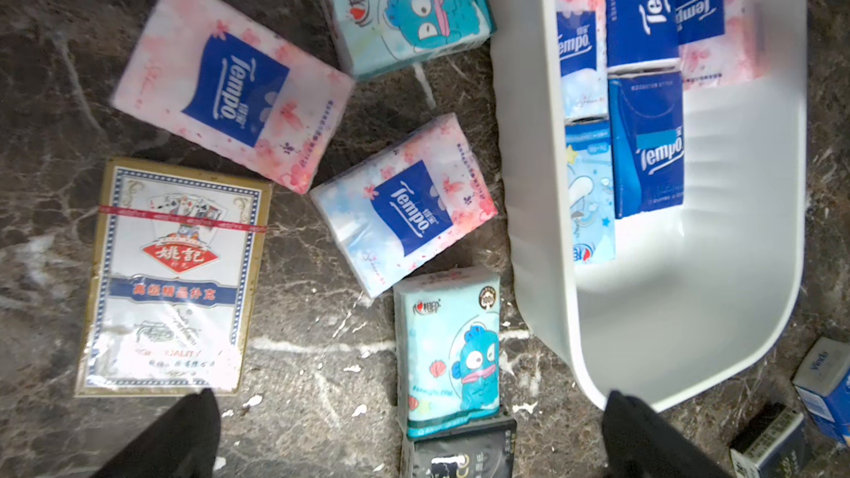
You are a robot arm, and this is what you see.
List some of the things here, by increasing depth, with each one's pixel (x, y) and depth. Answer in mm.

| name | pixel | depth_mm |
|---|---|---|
| playing card box | [178, 251] | 152 |
| pink tissue pack | [389, 213] | 168 |
| light blue tissue pack | [447, 323] | 183 |
| light blue tissue pack | [589, 151] | 197 |
| blue white tissue pack | [646, 110] | 207 |

